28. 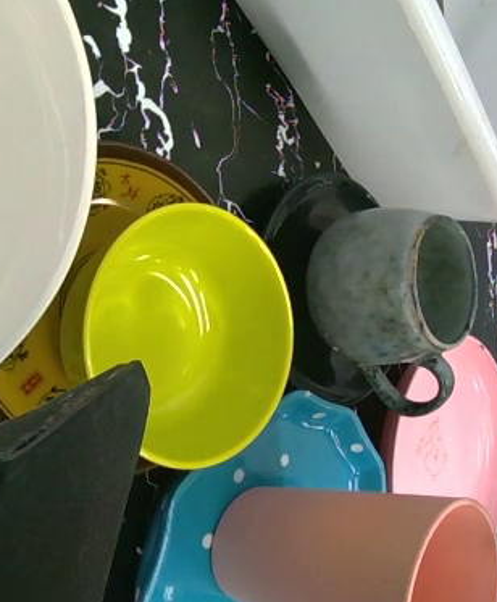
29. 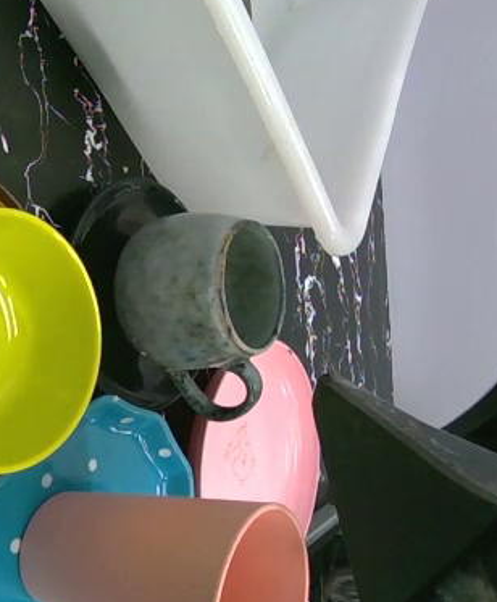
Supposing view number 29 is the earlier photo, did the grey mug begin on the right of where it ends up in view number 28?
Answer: no
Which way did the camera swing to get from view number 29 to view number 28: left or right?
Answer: left
